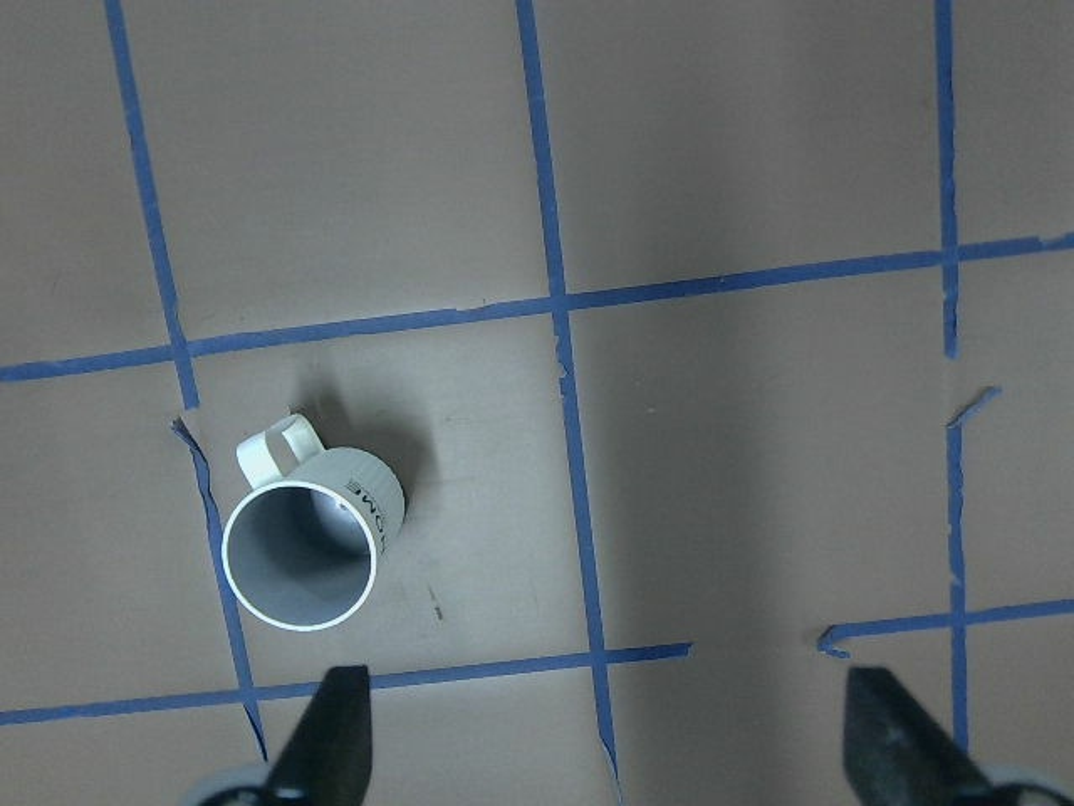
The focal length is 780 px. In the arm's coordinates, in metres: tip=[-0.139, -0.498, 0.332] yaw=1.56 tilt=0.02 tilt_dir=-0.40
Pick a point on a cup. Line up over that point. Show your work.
Cup: pixel (319, 519)
Going straight down, the gripper lands at: (568, 427)
Gap right in the image ~ -0.163 m
Gap up in the image ~ -0.059 m
Image right, in the arm's axes = (cos(yaw), sin(yaw)) = (cos(1.56), sin(1.56)) = (0.011, 1.000)
Image up, in the arm's axes = (-sin(yaw), cos(yaw)) = (-1.000, 0.011)
Move = gap right * image right + gap up * image up = -0.163 * (0.011, 1.000) + (-0.059) * (-1.000, 0.011) = (0.057, -0.164) m
Target = tip + move = (-0.139, -0.498) + (0.057, -0.164) = (-0.082, -0.662) m
Length of the move = sqrt(0.057**2 + (-0.164)**2) = 0.174 m
Already lined up (within 0.02 m)? 0.174 >= 0.02, so no
